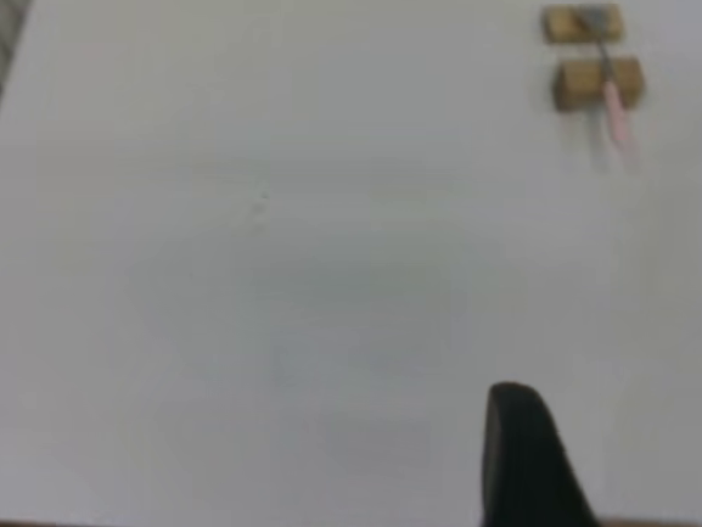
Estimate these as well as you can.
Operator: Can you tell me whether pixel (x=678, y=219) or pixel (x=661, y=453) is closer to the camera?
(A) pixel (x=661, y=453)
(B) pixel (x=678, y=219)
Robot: A
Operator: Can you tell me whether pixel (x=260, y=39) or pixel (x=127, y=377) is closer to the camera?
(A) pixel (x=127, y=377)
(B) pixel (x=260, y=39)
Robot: A
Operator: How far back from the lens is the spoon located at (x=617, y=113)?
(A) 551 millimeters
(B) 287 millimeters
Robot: A
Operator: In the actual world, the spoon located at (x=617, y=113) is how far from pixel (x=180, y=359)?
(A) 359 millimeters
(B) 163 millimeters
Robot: A
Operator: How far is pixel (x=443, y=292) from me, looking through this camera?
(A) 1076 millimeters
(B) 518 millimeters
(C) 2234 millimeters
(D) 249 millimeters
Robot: B
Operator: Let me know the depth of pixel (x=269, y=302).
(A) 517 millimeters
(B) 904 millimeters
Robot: A
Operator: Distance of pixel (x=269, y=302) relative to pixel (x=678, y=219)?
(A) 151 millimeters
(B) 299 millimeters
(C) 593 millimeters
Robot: B
